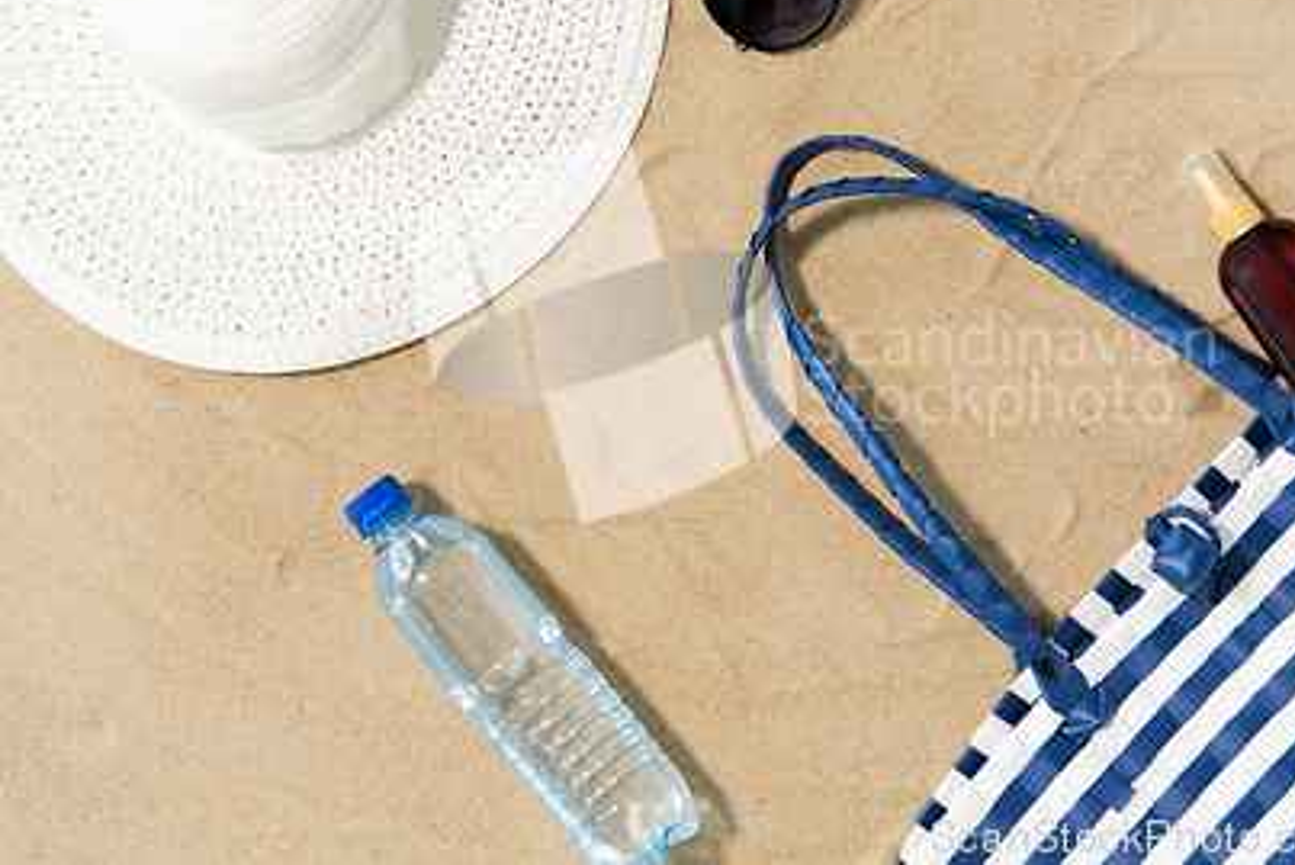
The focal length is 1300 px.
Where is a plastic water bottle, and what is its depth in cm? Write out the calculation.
Pixel: (525, 683)
Edge pixels: (367, 490), (666, 853)
Span in the image = √((666 - 367)² + (853 - 490)²) = 470 px
Real span ≈ 23.2 cm
Depth = focal length · real span / span in the image = 1300 · 23.2 / 470 = 64.2 cm
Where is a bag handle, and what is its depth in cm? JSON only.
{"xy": [888, 464], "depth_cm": 56.9}
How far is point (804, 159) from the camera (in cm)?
64.9
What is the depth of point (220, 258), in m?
0.602
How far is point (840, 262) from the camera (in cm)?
65.3
